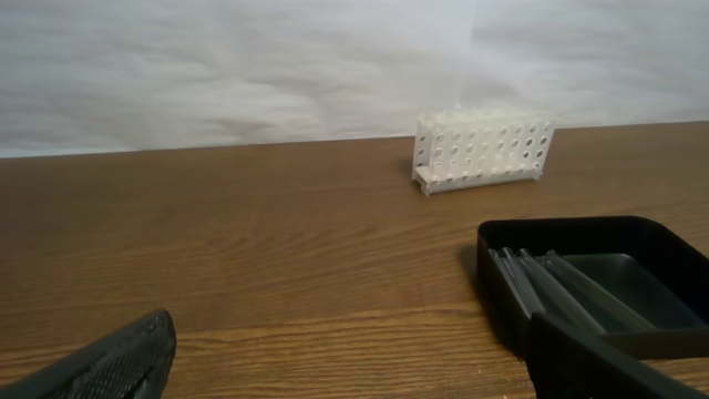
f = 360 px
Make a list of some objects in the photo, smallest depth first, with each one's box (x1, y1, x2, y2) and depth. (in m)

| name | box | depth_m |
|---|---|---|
| black plastic tray | [476, 216, 709, 359] | 0.330 |
| white test tube rack | [412, 108, 554, 195] | 0.460 |

